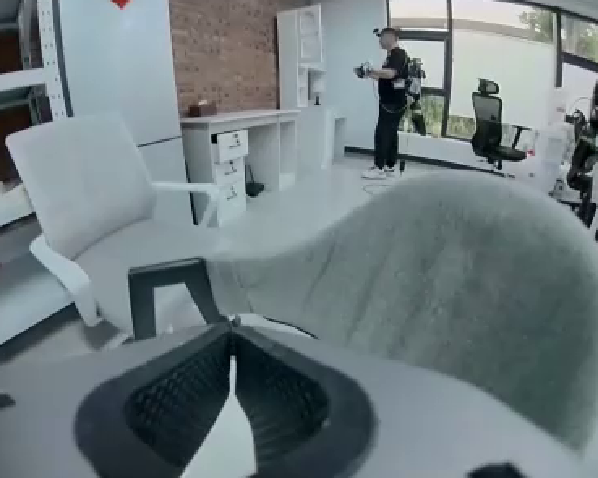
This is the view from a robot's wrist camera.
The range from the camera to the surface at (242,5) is 5.5 ft.
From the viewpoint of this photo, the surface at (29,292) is 2.1 ft away.
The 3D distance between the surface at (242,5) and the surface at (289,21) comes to 1.9 ft.
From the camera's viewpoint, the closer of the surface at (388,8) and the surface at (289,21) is the surface at (289,21).
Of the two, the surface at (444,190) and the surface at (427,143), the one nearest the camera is the surface at (444,190).
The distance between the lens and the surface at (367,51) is 9.3 ft.
